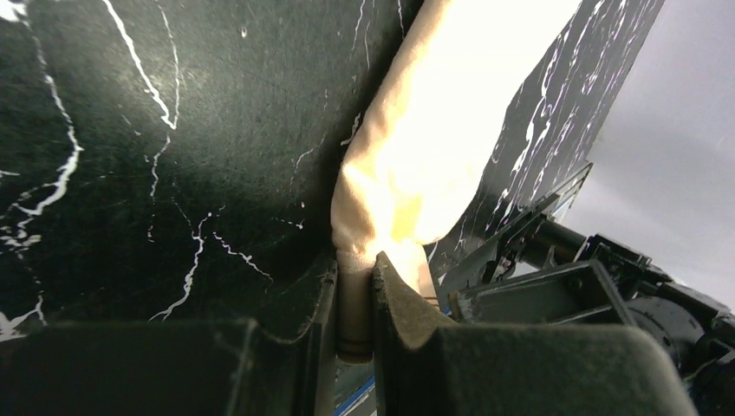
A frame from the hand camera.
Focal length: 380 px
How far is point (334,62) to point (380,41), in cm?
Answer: 2.0 cm.
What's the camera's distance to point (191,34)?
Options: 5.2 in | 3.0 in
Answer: 3.0 in
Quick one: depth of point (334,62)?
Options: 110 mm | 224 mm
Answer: 110 mm
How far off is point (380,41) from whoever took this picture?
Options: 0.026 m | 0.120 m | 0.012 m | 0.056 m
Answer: 0.120 m
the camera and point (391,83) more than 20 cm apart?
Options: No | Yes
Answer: No
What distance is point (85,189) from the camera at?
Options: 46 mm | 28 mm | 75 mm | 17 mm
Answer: 75 mm
